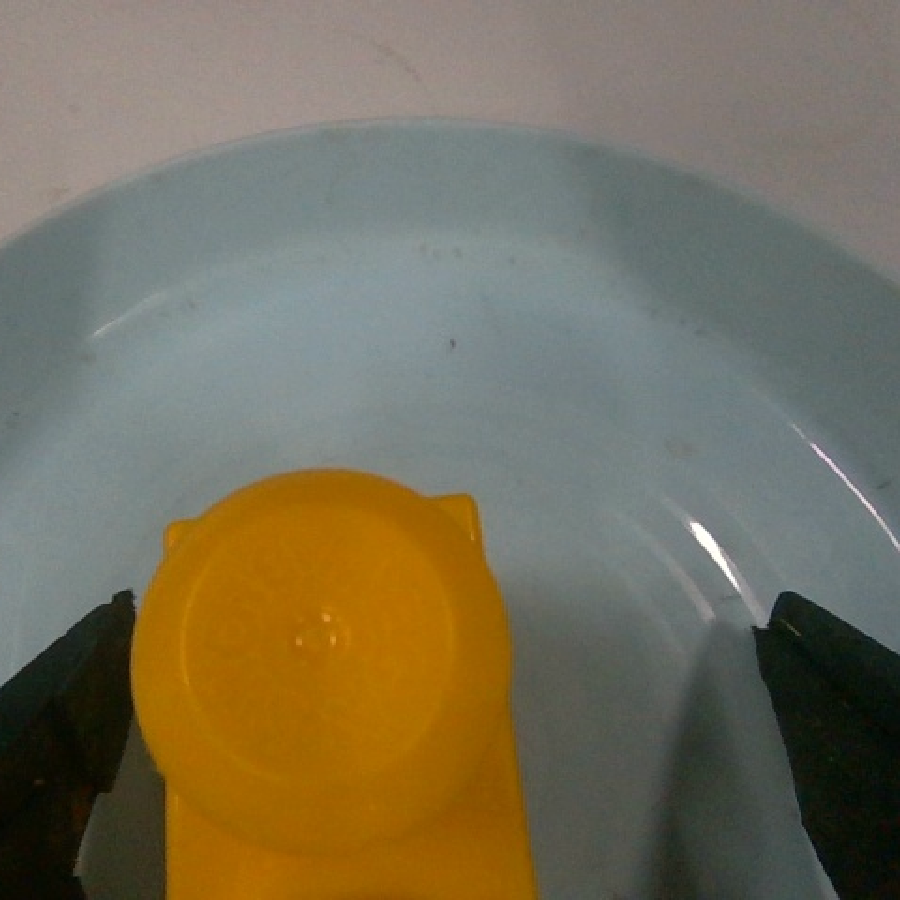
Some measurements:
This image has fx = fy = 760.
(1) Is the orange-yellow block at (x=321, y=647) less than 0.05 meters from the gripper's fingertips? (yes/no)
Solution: yes
